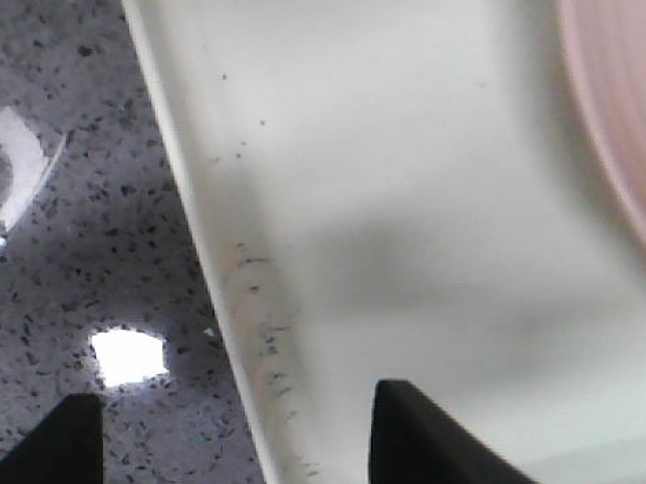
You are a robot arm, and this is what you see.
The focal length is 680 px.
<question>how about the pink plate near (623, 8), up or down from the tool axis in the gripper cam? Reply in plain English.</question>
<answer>In the picture, up.</answer>
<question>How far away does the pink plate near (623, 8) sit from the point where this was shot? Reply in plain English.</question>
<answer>0.151 m from the camera.</answer>
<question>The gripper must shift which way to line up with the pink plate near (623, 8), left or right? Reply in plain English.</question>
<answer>The answer is right.</answer>
